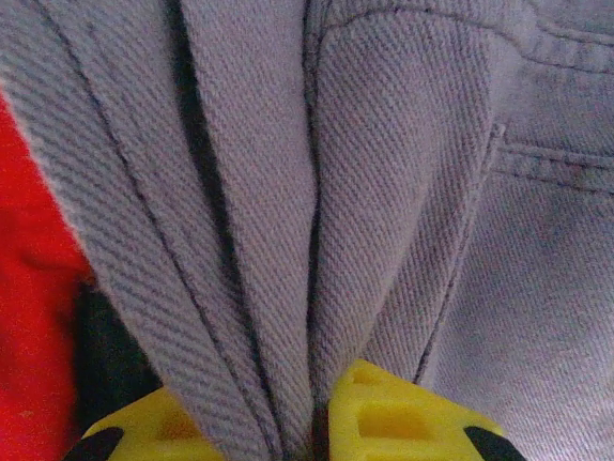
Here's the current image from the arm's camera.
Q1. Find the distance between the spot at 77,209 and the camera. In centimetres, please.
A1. Roughly 5.2cm from the viewpoint.

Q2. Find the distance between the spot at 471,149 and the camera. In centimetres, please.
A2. Roughly 10.0cm from the viewpoint.

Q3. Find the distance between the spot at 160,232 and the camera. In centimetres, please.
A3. Roughly 6.0cm from the viewpoint.

